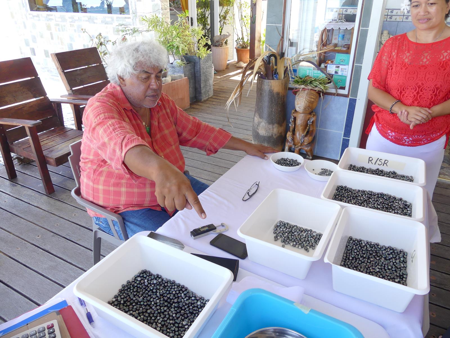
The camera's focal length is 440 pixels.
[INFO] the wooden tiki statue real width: 0.2 m
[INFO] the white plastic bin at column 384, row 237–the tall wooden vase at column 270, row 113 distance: 1.8 m
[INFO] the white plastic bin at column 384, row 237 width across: 0.3 m
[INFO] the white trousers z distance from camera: 2.2 m
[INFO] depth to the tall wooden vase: 3.2 m
